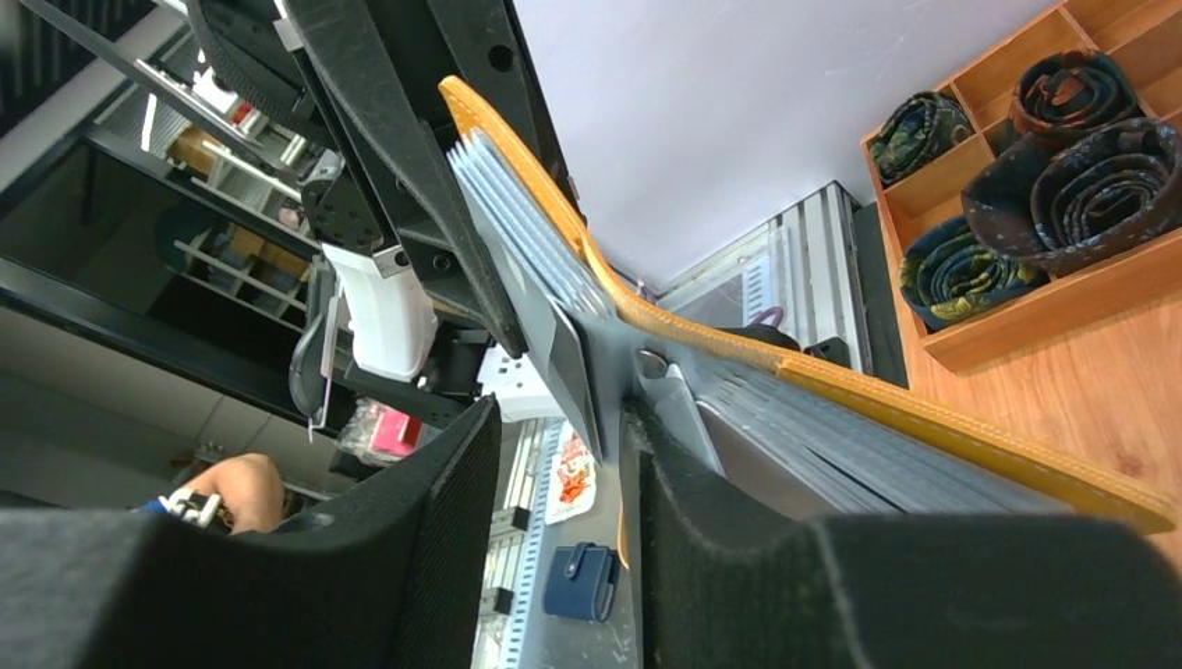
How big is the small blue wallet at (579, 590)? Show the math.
True span ≈ 7.9 cm
Endpoints: (575, 620), (587, 543)
Span in pixels = √((587 - 575)² + (620 - 543)²) = 78 px
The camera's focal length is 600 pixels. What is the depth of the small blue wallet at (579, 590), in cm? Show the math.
Distance = focal length · true span / span in pixels = 600 · 7.9 / 78 = 60.8 cm
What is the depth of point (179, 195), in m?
4.021
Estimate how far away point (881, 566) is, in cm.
3.2
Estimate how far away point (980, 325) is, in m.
0.405
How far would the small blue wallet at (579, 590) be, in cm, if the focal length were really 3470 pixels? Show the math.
Distance = focal length · true span / span in pixels = 3470 · 7.9 / 78 = 351.4 cm
